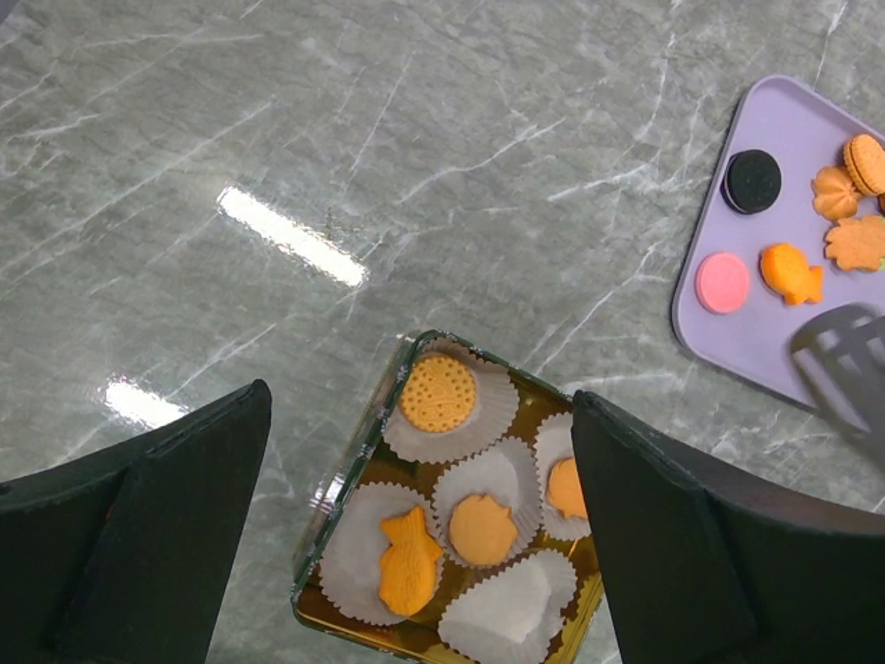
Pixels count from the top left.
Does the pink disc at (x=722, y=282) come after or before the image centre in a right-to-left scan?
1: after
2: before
2
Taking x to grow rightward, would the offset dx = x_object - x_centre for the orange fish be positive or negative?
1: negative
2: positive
2
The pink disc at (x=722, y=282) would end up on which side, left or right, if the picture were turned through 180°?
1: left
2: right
1
